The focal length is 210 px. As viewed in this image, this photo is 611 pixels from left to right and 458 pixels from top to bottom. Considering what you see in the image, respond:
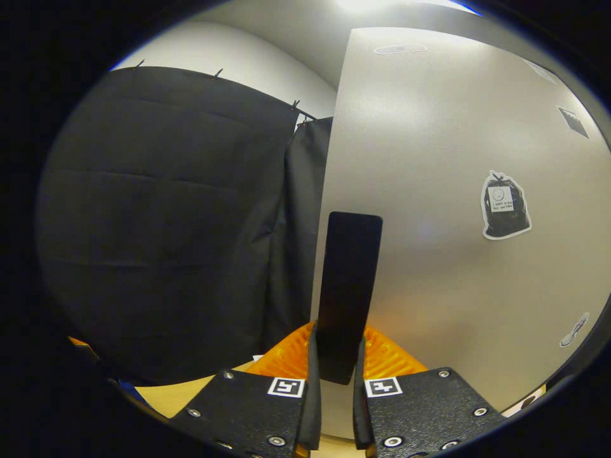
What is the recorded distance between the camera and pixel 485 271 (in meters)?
0.090

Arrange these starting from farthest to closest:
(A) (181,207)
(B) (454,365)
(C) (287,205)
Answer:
(C) (287,205) > (A) (181,207) > (B) (454,365)

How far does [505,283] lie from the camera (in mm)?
80

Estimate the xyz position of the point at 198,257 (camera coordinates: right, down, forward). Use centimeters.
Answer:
(-40.2, 11.6, 67.5)

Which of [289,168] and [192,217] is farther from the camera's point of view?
[289,168]

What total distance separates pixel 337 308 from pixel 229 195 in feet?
2.472

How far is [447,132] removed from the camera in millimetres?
103

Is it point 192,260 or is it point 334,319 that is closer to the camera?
point 334,319

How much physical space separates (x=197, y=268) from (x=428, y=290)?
744 mm

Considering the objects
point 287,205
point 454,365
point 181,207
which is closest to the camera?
point 454,365

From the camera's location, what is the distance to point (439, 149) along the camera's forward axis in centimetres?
10.8

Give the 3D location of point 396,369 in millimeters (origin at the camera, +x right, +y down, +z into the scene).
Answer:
(39, 74, 66)

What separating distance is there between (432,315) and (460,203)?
8.8 cm

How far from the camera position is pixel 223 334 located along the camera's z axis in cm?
68.5

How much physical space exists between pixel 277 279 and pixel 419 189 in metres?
0.734

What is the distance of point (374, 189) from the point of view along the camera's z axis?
13.4cm

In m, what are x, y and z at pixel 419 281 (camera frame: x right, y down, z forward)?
(0.074, 0.040, 0.115)

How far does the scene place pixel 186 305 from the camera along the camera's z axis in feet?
1.904

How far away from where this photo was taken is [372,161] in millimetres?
135

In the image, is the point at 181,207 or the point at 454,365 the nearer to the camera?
the point at 454,365

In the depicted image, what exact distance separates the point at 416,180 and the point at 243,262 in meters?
0.755

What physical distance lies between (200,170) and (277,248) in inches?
17.96

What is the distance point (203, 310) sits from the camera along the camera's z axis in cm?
64.2
